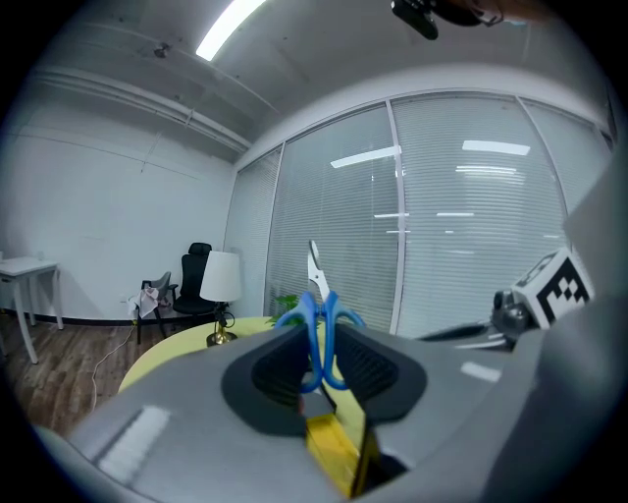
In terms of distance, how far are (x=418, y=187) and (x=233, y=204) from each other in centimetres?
220.0

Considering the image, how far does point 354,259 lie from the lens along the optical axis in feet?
2.857

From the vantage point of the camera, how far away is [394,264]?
2.414 ft

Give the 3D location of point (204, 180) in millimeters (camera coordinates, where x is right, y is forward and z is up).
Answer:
(-1708, 1827, 1079)

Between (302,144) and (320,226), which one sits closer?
(320,226)

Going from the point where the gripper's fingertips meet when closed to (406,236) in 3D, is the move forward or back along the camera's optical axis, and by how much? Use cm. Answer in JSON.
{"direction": "forward", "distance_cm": 60.9}

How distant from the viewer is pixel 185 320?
138.3cm

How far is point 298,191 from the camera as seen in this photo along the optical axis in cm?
119.8

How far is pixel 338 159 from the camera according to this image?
101.1cm

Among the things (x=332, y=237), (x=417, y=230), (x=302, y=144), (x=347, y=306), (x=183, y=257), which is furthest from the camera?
(x=183, y=257)

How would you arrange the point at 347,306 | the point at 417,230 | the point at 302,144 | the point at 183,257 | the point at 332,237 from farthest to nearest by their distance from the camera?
the point at 183,257
the point at 302,144
the point at 332,237
the point at 347,306
the point at 417,230

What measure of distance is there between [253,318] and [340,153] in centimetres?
128.9

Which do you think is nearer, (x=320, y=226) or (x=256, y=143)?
(x=320, y=226)

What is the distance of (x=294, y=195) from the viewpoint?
1.221m

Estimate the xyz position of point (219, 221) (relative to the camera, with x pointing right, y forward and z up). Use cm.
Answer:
(-150.7, 204.5, 45.3)

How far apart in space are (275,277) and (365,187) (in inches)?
39.18

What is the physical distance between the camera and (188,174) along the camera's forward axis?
1.628 metres

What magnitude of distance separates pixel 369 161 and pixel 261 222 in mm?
1120

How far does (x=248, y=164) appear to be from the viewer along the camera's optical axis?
1827 millimetres

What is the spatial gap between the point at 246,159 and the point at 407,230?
230.8 cm

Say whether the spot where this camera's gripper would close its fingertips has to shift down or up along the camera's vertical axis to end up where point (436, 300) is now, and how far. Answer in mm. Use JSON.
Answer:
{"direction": "down", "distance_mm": 195}

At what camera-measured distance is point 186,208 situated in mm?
1666

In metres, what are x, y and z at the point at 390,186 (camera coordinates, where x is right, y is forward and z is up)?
(0.438, 0.784, 0.382)

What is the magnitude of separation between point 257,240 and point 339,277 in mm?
952

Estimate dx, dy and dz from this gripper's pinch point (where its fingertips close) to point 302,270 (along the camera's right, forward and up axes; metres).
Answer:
(-0.107, 0.974, -0.096)

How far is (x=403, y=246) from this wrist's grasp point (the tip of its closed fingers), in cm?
75.5

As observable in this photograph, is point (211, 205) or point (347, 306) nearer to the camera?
point (347, 306)
